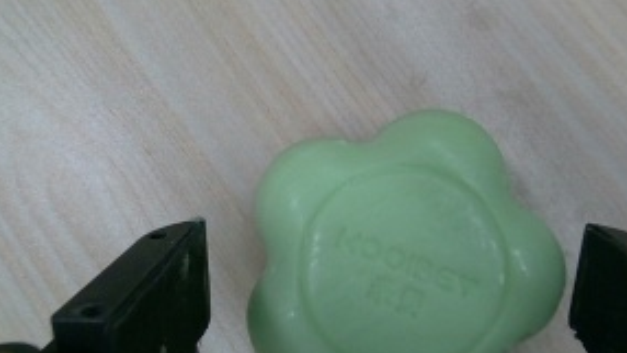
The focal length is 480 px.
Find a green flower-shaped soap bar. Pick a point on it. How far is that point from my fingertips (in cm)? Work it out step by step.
Where the fingertips would meet: pixel (381, 237), depth ≈ 11.2 cm
Green flower-shaped soap bar: pixel (413, 279), depth ≈ 8.9 cm
Ahead = object depth - fingertip depth = 8.9 - 11.2 = -2.3 cm
Right of the fingertips ≈ 0.4 cm
Down from the fingertips ≈ 0.6 cm
Distance = √(ahead² + right² + down²) = √((-2.3)² + 0.4² + 0.6²) = 2.4 cm
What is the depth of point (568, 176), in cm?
12.6
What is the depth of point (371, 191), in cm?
9.0
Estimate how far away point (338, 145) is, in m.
0.10
